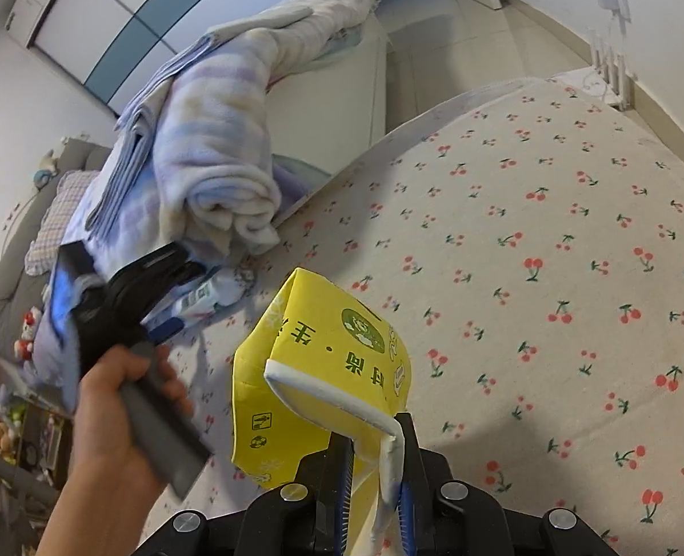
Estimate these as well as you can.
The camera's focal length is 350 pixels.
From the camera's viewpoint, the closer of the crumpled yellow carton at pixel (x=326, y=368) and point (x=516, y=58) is the crumpled yellow carton at pixel (x=326, y=368).
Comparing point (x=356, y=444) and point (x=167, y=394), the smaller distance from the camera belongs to point (x=356, y=444).
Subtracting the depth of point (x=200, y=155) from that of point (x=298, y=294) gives -152 mm.
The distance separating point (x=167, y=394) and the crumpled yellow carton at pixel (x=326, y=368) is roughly 181 mm.
